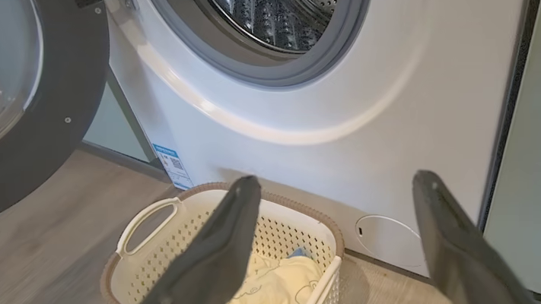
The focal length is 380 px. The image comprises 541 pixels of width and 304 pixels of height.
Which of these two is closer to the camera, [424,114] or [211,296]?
[211,296]

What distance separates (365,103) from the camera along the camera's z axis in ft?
1.341

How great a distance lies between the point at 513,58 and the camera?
0.897 feet

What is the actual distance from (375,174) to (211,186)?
0.901 ft

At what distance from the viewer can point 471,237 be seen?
0.240ft

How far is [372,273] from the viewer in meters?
0.590

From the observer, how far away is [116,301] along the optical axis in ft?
1.631

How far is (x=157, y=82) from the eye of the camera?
60.5 cm

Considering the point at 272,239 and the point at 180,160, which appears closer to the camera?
the point at 272,239

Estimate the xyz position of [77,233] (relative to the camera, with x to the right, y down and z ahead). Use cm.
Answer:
(-39.0, 16.7, 84.2)

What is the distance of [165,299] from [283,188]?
1.745 ft

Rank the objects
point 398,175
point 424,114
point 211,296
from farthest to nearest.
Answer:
1. point 398,175
2. point 424,114
3. point 211,296

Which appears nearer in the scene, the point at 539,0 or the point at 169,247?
the point at 539,0

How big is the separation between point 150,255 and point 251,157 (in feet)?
0.659

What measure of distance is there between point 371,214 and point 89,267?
54.5 cm

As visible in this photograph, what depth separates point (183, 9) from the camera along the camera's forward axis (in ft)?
1.675

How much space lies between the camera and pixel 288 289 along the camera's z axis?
1.689 feet

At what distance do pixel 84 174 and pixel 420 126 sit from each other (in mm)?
889

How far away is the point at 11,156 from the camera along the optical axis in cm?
48.2

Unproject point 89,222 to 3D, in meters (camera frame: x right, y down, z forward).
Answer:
(-0.376, 0.147, 0.861)

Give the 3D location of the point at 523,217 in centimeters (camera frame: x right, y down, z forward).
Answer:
(27.0, 7.3, 36.5)

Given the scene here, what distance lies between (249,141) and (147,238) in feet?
0.655

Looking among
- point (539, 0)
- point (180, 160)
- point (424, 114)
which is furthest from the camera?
point (180, 160)
